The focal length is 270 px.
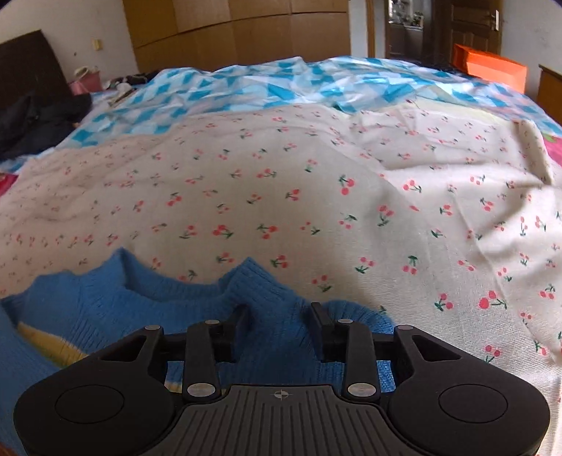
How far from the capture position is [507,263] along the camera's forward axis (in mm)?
154

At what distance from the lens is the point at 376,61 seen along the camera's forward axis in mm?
782

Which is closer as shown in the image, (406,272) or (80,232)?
(406,272)

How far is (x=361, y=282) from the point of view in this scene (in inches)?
6.64

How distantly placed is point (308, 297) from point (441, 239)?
9.5cm

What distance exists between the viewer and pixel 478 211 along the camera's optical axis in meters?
0.200

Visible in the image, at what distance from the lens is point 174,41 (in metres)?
1.629

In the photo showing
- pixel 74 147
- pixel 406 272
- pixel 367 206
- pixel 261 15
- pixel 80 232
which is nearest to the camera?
pixel 406 272

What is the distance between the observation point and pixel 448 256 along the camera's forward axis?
0.146 metres

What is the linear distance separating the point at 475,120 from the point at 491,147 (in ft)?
0.249

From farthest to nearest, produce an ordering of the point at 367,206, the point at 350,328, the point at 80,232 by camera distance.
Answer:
the point at 80,232
the point at 367,206
the point at 350,328

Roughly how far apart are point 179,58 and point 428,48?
2.989 m

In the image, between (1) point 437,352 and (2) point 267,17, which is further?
(2) point 267,17

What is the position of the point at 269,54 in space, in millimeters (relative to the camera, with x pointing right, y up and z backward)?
(-86, 1292, -1734)

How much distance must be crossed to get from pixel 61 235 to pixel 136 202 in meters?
0.115

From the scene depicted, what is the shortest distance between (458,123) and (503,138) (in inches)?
3.21

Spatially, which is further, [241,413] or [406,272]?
[406,272]

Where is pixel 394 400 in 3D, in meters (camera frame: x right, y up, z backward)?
(0.026, -0.038, -0.048)

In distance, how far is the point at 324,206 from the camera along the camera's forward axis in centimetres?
22.1

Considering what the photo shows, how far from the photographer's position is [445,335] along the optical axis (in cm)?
12.7

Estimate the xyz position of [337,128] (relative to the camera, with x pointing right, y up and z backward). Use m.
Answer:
(0.077, 0.137, -0.352)

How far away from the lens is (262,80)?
0.521 metres

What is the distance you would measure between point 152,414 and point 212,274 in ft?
0.474
